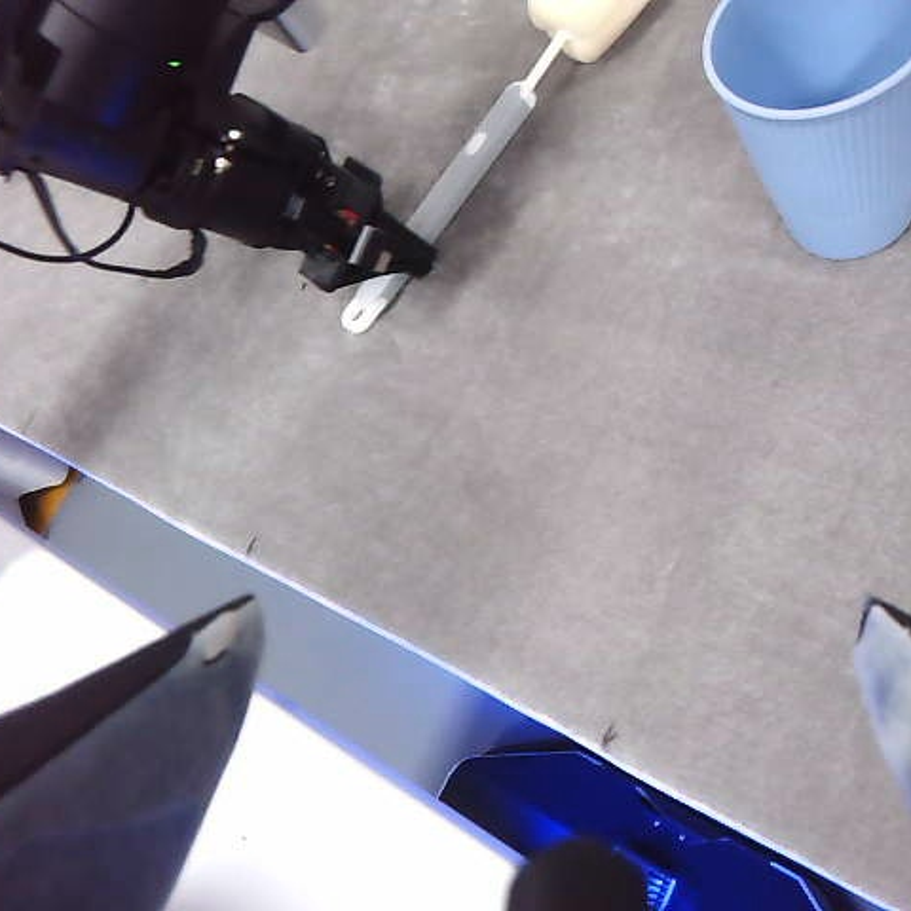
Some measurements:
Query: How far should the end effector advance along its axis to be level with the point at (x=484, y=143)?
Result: roughly 393 millimeters
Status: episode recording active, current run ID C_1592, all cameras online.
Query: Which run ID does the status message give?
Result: The run ID is C_1592.
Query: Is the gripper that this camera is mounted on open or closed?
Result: It is open.
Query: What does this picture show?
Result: A black robot arm is at the grey handle of a tool with a cream-coloured head on a grey surface, with a blue ribbed cup nearby and another gripper's jaws at the edges of the view.
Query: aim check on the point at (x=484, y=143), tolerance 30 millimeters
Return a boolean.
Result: false
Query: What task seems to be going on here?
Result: A robot arm seems to be grasping or moving a tool by its grey handle.
